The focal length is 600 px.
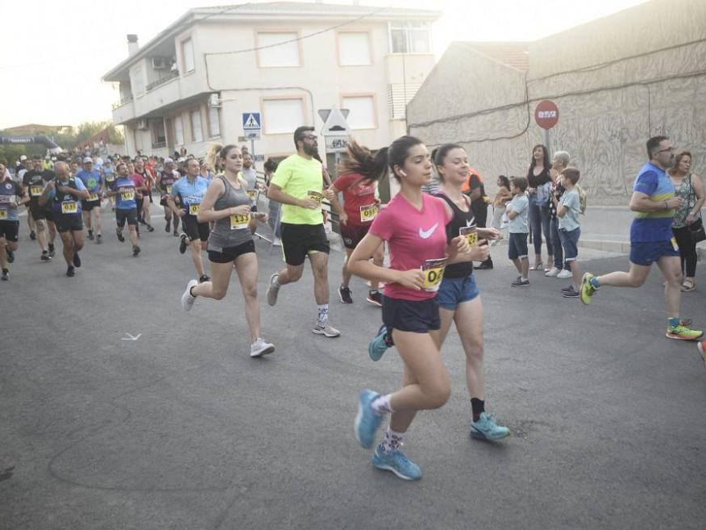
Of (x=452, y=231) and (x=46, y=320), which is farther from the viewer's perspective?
(x=46, y=320)

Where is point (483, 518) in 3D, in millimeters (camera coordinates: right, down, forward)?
(677, 1315, 3129)

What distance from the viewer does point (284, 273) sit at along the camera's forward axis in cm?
712

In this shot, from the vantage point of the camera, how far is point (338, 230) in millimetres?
14762

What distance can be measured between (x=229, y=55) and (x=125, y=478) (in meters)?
29.9

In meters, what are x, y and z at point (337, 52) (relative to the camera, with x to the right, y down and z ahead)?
(-0.84, -11.53, 32.66)

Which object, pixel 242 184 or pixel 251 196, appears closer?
pixel 242 184

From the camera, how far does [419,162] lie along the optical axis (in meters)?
3.51

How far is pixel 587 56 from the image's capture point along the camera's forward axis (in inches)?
565

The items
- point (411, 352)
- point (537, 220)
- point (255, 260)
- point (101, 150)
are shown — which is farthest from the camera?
point (101, 150)

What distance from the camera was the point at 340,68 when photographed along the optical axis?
32726mm

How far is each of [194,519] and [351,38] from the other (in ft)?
108

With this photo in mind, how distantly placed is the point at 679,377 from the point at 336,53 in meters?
30.5

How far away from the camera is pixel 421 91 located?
2243 centimetres

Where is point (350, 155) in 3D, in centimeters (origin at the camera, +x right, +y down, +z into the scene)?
(-2, -104, 571)

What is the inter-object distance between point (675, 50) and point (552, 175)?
5.02 meters

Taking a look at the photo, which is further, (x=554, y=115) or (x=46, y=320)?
(x=554, y=115)

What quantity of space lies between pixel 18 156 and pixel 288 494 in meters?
64.4

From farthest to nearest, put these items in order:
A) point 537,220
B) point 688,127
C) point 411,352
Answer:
point 688,127 > point 537,220 > point 411,352

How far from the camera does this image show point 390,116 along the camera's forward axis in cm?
3382

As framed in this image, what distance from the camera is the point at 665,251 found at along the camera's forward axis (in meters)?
5.92

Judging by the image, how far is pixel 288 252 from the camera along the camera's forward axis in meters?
6.85

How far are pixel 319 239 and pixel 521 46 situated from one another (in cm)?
2049
